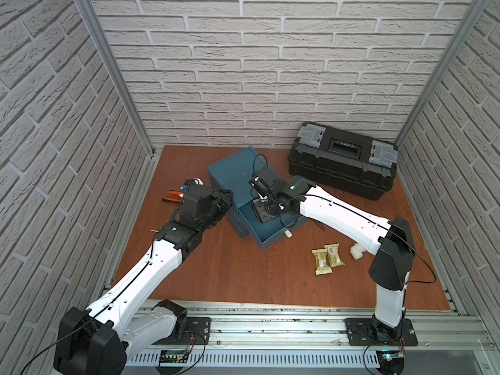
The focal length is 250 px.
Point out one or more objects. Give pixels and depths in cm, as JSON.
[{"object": "black plastic toolbox", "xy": [346, 160], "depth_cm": 97.0}]
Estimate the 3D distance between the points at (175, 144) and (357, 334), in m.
1.064
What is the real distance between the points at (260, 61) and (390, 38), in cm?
45.2
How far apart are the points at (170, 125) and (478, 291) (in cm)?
128.9
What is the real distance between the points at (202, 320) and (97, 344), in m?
0.432
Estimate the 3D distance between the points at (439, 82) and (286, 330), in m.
1.024
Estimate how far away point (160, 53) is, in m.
0.913
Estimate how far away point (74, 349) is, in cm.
41.9
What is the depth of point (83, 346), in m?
0.428
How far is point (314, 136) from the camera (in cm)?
104.5
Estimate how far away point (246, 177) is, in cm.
85.0
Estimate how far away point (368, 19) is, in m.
0.822
